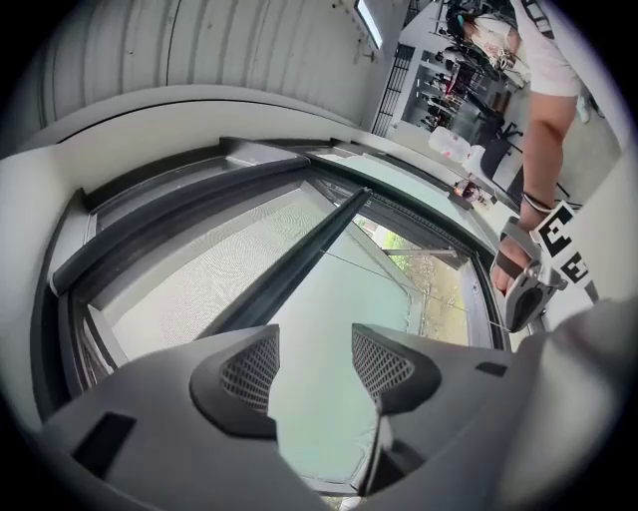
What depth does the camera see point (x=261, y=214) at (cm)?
Looks like 47.4 centimeters.
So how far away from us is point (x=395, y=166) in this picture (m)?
The camera is 1.695 meters from point (x=395, y=166).
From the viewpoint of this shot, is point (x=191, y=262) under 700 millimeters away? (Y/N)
Y
